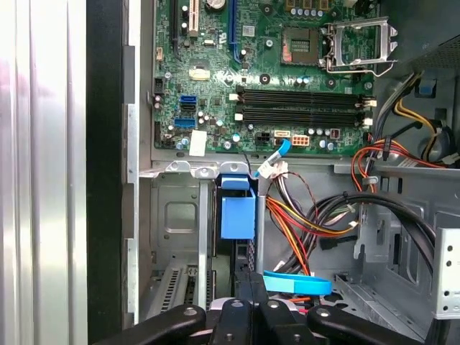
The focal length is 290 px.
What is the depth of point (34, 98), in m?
0.314
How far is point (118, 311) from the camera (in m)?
0.159
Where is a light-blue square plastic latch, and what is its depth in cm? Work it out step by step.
Position in the image: (238, 208)
Endpoints: (237, 238), (239, 197)
Apparent size = √((239 − 237)² + (238 − 197)²) = 41 px
True size ≈ 2.6 cm
Distance = focal length × true size / apparent size = 290 × 2.6 / 41 = 18.4 cm
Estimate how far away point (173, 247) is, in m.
0.330
